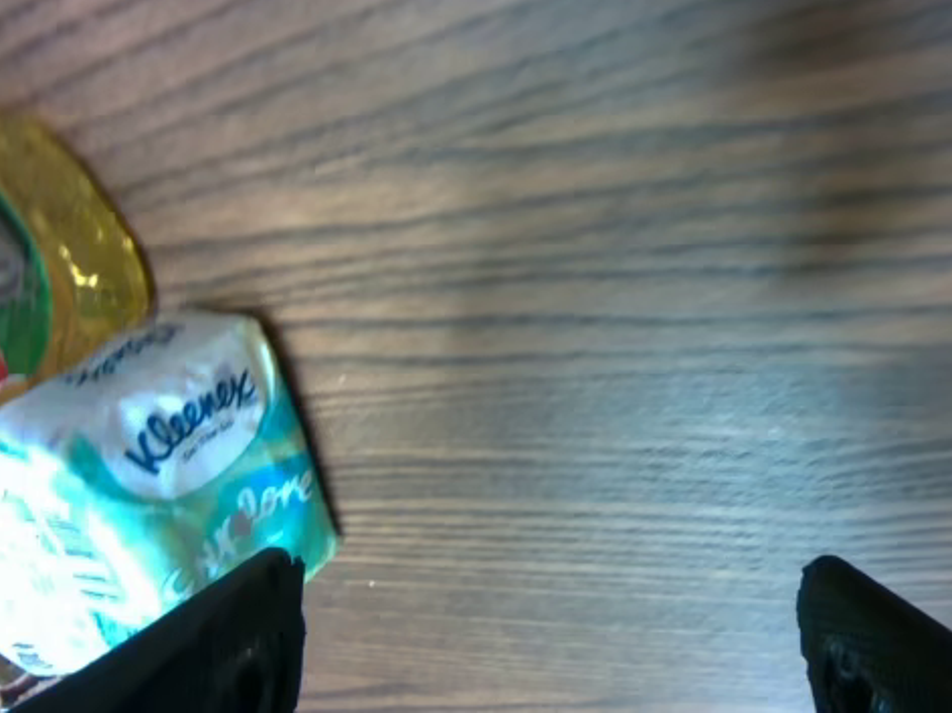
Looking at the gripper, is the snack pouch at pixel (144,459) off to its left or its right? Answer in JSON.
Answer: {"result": "left"}
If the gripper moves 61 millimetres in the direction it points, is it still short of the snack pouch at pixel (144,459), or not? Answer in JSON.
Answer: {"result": false}
